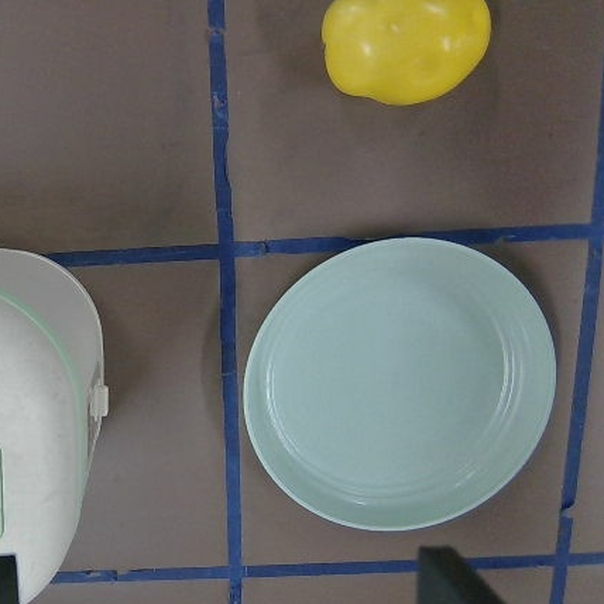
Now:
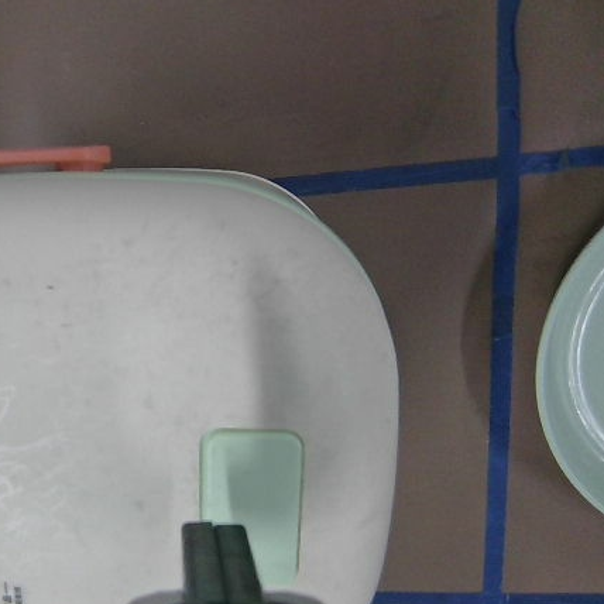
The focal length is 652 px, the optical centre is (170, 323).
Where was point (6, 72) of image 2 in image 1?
out of view
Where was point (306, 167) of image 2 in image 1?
[84, 245]
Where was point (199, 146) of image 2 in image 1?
[3, 225]
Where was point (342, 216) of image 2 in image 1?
[111, 282]
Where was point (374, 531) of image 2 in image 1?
[53, 504]
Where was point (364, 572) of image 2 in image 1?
[49, 531]
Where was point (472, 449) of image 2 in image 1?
[213, 456]
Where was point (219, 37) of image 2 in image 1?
[16, 147]
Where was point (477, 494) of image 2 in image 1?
[219, 490]
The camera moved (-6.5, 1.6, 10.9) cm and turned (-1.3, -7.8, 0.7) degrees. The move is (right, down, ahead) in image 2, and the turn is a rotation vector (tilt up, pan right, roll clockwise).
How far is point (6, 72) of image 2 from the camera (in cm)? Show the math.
Same point in image 1: out of view, so can't triangulate
Estimated depth: about 33.0 cm
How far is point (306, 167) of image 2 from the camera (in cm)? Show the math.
Same point in image 1: (84, 245)
Lens distortion: small
Corrected for the turn = (84, 245) rotated by (1.3, 7.8, -0.7) degrees = (172, 231)
Disparity in x = 172 - 306 = -134 px
Pixels from centre = 172 - 170 = 2 px
Depth = (focal length * move right - pixels from centre * move ahead) / disparity = (652 * (-6.5) - 2 * 10.9) / (-134) = (-4238 - 21.8) / (-134) = -4259.8 / (-134) = 31.8 cm
